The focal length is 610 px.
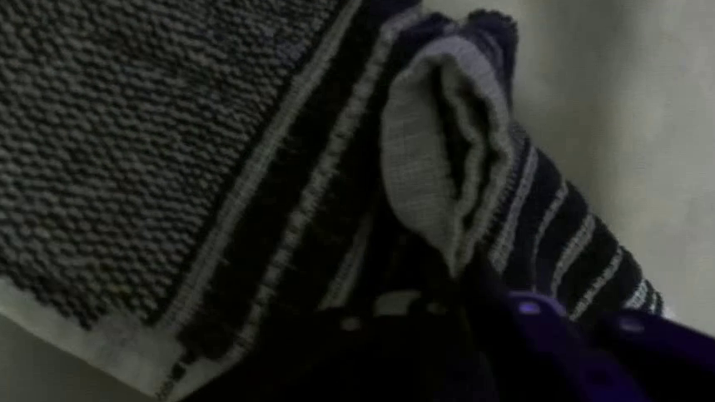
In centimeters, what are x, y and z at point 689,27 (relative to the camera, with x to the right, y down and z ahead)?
(17.8, -9.3, 33.4)

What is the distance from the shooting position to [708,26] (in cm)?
34.2

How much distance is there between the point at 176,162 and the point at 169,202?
0.013 meters

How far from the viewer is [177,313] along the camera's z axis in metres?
0.182

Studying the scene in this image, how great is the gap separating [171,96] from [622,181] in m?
0.213

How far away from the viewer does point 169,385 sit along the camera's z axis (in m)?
0.181

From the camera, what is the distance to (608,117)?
0.296m

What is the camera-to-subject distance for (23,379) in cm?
17.2

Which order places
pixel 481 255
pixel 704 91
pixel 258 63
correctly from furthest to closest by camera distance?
pixel 704 91, pixel 258 63, pixel 481 255

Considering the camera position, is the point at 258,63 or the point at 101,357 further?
the point at 258,63

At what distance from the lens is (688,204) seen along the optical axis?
315mm

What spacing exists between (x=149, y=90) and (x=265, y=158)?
0.135ft

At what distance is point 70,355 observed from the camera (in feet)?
0.582

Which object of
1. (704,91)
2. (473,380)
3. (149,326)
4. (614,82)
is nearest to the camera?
(473,380)

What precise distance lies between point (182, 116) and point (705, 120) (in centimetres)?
27.8

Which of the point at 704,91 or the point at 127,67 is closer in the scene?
the point at 127,67

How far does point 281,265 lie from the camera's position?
0.626 feet

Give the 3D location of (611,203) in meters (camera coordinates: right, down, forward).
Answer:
(0.119, 0.001, 0.289)

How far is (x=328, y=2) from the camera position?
213 millimetres

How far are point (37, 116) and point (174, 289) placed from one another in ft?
0.210

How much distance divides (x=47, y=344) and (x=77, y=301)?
0.016 metres

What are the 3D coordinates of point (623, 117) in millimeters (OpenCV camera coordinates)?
(129, -40, 301)

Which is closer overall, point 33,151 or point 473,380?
point 473,380
